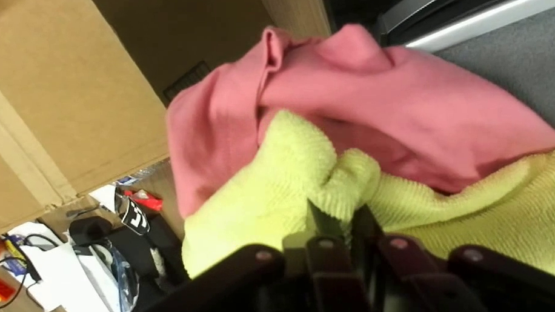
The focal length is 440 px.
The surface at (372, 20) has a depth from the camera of 1.26 metres.
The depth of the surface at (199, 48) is 0.41 metres.
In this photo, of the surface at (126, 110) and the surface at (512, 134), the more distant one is the surface at (126, 110).
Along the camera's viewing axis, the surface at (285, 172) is 0.16 metres out.
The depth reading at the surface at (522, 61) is 0.18 metres.
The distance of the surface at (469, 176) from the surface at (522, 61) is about 0.05 metres.
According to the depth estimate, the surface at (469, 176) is 0.18 metres from the camera.
